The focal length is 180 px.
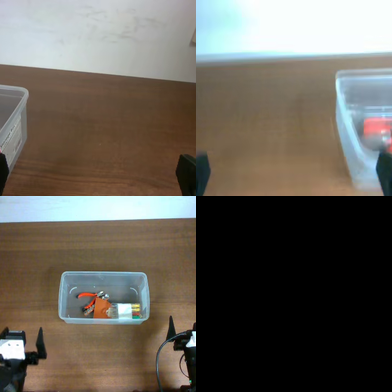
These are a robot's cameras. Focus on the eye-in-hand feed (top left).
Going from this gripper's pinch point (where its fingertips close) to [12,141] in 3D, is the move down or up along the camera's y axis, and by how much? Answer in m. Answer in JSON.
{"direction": "down", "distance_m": 0.027}

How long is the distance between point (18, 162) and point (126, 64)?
1.528 feet

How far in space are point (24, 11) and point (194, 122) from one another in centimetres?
56.8

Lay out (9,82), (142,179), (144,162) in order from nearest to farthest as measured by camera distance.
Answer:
(142,179)
(144,162)
(9,82)

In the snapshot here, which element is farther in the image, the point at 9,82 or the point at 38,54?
the point at 38,54

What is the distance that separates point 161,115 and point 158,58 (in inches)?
9.83

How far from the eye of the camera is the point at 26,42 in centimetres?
57.0

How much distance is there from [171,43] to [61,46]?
36.5 centimetres

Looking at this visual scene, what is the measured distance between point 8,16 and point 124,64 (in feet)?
1.320

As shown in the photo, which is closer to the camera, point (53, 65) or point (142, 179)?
point (142, 179)

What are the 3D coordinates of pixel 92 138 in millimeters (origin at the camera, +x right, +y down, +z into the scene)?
(-11, 79, 351)

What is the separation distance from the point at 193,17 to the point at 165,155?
17.76 inches

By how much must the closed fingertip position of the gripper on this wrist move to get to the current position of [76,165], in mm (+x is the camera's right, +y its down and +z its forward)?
(-31, 78, 196)

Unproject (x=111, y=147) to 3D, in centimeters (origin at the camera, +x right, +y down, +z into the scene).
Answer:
(2.5, 9.4, 33.6)

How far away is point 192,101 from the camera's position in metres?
0.539

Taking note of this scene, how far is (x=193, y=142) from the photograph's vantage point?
379 millimetres

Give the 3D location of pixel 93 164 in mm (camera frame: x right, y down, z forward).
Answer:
(-8, 112, 298)

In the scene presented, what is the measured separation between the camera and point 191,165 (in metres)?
0.083

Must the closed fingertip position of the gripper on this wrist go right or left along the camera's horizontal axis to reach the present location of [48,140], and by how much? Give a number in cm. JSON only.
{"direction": "left", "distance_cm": 8.9}

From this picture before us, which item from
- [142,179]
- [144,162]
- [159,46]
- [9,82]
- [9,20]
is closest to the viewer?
[142,179]

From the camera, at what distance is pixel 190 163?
84mm

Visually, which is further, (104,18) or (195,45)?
(195,45)

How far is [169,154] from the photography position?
339 millimetres

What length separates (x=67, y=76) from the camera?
58.2 cm

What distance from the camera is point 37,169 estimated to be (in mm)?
277

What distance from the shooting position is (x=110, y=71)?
2.082ft

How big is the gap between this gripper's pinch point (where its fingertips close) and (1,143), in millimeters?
159
